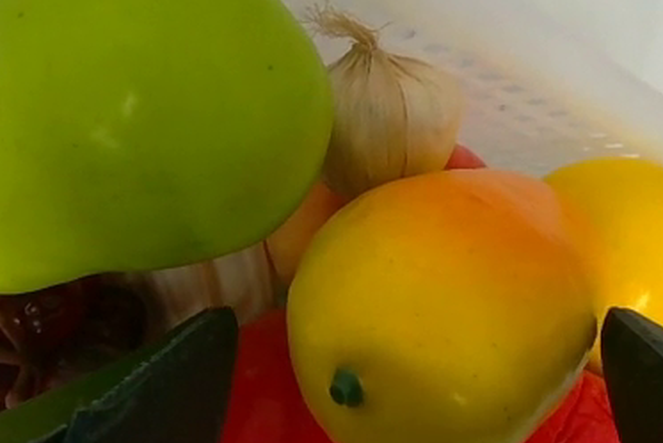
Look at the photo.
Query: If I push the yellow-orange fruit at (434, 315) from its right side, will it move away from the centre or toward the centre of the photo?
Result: toward the centre
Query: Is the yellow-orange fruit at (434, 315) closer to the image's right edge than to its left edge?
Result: yes
